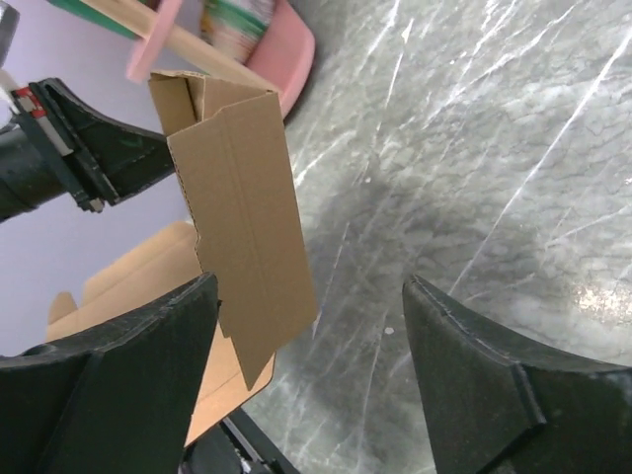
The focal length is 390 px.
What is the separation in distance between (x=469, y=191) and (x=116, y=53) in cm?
72.1

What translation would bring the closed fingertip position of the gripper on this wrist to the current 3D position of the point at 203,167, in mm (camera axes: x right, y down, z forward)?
(-46, -47, 17)

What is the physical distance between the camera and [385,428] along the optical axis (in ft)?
0.86

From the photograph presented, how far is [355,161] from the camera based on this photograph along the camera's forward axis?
0.39 metres

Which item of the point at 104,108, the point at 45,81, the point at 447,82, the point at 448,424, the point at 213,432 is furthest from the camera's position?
the point at 104,108

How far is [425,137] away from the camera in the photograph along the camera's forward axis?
0.32 metres

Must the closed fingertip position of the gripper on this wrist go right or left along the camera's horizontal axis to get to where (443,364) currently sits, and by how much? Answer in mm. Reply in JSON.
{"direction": "right", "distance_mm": 37}

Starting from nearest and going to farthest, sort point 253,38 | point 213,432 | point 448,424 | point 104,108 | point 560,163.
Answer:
point 448,424 → point 560,163 → point 213,432 → point 253,38 → point 104,108

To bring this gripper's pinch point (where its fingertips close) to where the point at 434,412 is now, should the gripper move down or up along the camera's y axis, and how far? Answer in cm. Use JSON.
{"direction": "down", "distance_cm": 3.2}

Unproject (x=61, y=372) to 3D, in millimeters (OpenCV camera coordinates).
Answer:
(-42, 22, 62)

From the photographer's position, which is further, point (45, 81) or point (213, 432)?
point (213, 432)

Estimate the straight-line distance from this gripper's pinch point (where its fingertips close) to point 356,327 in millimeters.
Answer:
177

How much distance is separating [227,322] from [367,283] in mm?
152

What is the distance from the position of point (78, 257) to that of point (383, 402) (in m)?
0.66

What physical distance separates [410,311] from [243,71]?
1.400 feet

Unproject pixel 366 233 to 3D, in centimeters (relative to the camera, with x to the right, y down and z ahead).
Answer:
(3.8, -0.1, 34.1)

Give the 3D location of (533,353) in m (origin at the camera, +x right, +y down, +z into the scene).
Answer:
(0.041, 0.023, 0.076)

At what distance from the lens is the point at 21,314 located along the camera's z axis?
66.2 cm

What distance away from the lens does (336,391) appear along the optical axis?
0.31 metres

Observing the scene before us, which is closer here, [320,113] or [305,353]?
[305,353]

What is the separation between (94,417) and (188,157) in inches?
4.44

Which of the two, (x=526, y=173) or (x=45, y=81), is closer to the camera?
(x=526, y=173)

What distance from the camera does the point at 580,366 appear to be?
64 mm

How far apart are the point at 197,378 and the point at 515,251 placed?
0.632ft

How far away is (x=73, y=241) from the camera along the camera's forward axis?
0.70 meters

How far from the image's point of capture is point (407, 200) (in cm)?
31.5

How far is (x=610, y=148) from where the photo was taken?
208 mm
